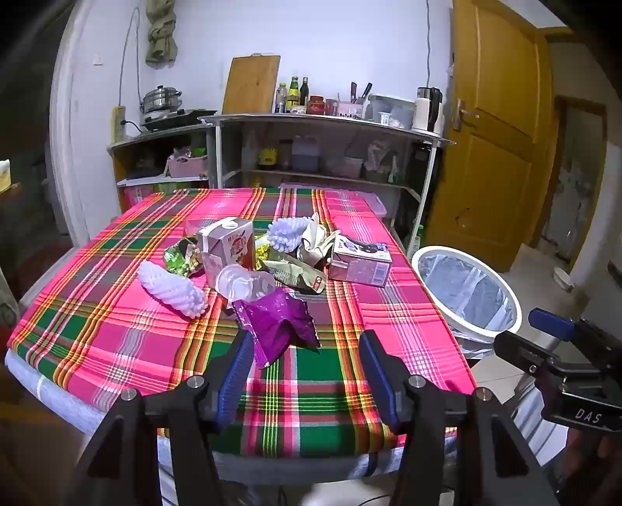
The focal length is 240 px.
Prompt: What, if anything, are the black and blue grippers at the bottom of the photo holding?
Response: Nothing

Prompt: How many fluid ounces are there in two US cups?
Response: Two US cups equal 16 US fluid ounces.

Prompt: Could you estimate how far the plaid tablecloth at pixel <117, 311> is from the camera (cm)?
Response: 20.7cm

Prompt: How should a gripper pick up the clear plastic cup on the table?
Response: Gently, without squeezing hard

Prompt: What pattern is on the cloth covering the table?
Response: Colourful plaid

